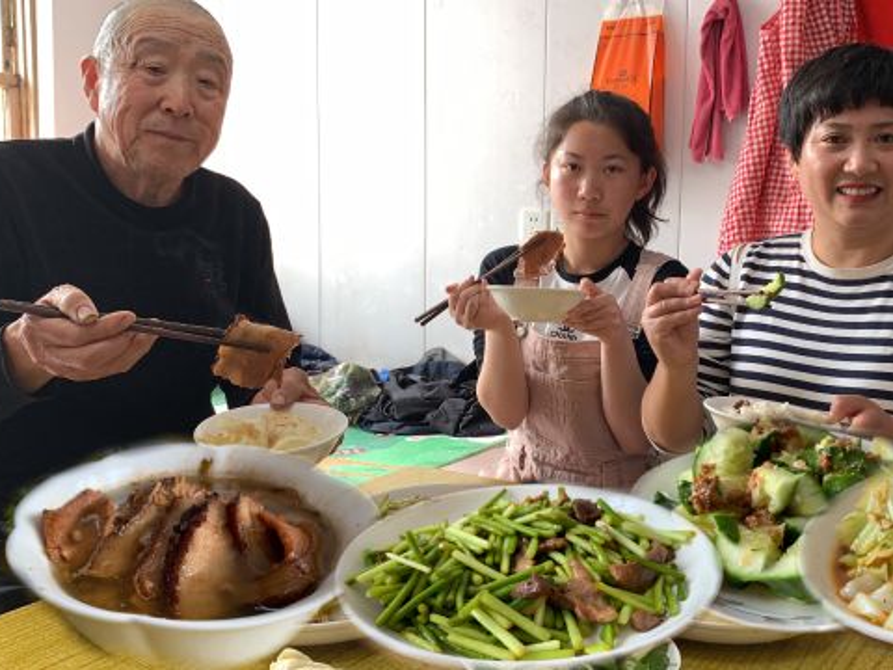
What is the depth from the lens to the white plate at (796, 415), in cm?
70.8
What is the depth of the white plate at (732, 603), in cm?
59.7
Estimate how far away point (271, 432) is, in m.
0.65
